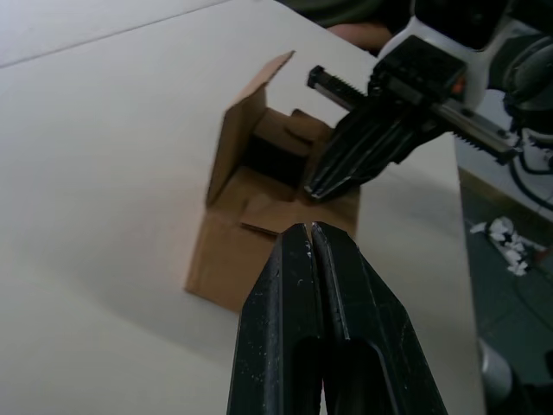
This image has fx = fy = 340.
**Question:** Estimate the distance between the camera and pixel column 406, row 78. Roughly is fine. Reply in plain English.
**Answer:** I'd estimate 166 mm.

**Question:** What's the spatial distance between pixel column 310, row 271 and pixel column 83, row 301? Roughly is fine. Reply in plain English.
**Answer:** About 139 mm.

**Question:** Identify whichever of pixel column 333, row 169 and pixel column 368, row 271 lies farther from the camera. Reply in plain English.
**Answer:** Pixel column 333, row 169, it's more distant.

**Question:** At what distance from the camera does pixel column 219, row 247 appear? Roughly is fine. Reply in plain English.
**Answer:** 163 mm from the camera.

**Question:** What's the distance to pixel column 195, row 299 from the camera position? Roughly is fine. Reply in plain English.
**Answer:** Maybe 180 mm.

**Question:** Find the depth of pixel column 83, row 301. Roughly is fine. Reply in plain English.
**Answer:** The depth is 161 mm.

